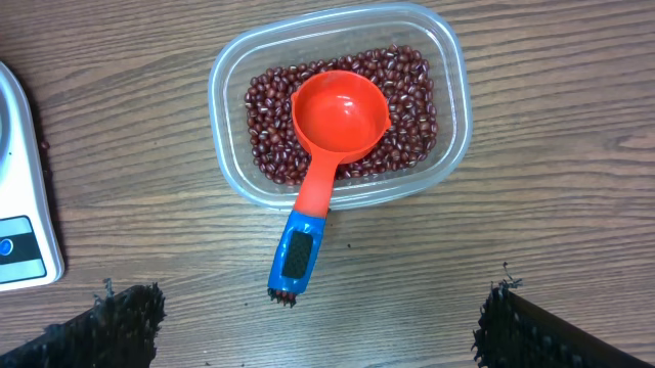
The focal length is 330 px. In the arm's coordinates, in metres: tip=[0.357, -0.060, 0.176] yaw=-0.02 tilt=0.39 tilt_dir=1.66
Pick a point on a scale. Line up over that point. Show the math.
Scale: at (31, 255)
Going straight down, the gripper lands at: (335, 216)
Offset right in the picture: about -0.257 m
Offset up in the picture: about -0.036 m
Picture right, in the arm's axes = (cos(yaw), sin(yaw)) = (cos(-0.02), sin(-0.02)) = (1.000, -0.020)
Picture up, in the arm's axes = (-sin(yaw), cos(yaw)) = (0.020, 1.000)
Move = offset right * picture right + offset up * picture up = -0.257 * (1.000, -0.020) + (-0.036) * (0.020, 1.000) = (-0.258, -0.031) m
Target = tip + move = (0.357, -0.060) + (-0.258, -0.031) = (0.099, -0.091) m
Length of the move = sqrt((-0.258)^2 + (-0.031)^2) = 0.260 m
Lined up to begin with (within 0.02 m)? 0.260 >= 0.02, so no
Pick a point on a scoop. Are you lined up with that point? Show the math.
Scoop: at (340, 110)
Going straight down, the gripper lands at: (335, 216)
Offset right in the picture: about 0.002 m
Offset up in the picture: about 0.081 m
Picture right, in the arm's axes = (cos(yaw), sin(yaw)) = (cos(-0.02), sin(-0.02)) = (1.000, -0.020)
Picture up, in the arm's axes = (-sin(yaw), cos(yaw)) = (0.020, 1.000)
Move = offset right * picture right + offset up * picture up = 0.002 * (1.000, -0.020) + 0.081 * (0.020, 1.000) = (0.004, 0.081) m
Target = tip + move = (0.357, -0.060) + (0.004, 0.081) = (0.361, 0.021) m
Length of the move = sqrt(0.004^2 + 0.081^2) = 0.081 m
Lined up (within 0.02 m)? 0.081 >= 0.02, so no
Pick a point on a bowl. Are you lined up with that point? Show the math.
Bowl: at (331, 34)
Going straight down, the gripper lands at: (335, 216)
Offset right in the picture: about -0.004 m
Offset up in the picture: about 0.126 m
Picture right, in the arm's axes = (cos(yaw), sin(yaw)) = (cos(-0.02), sin(-0.02)) = (1.000, -0.020)
Picture up, in the arm's axes = (-sin(yaw), cos(yaw)) = (0.020, 1.000)
Move = offset right * picture right + offset up * picture up = -0.004 * (1.000, -0.020) + 0.126 * (0.020, 1.000) = (-0.001, 0.126) m
Target = tip + move = (0.357, -0.060) + (-0.001, 0.126) = (0.356, 0.066) m
Length of the move = sqrt((-0.001)^2 + 0.126^2) = 0.126 m
Lined up (within 0.02 m)? 0.126 >= 0.02, so no
